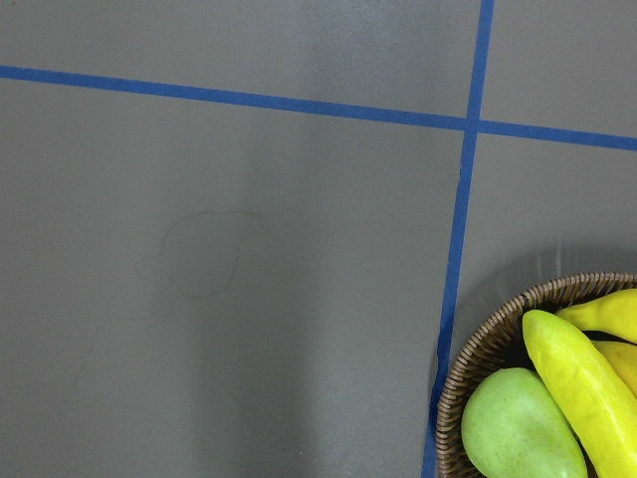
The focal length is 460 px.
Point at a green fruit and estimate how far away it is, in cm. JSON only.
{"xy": [519, 435], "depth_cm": 28.1}
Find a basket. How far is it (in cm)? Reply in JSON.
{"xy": [494, 348], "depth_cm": 33.5}
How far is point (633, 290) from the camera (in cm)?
30.0
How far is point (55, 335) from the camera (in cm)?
37.0
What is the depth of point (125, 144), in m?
0.370
